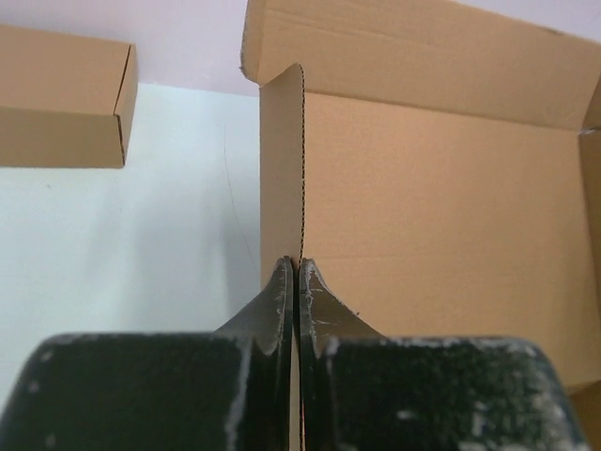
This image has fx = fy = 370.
More than 100 mm between the camera and the point at (265, 219)?
Yes
Is the point at (526, 40) set back farther from the camera than the point at (70, 23)?
No
Give me the range from the camera to the point at (57, 237). Answer in mm. Digits only.
308
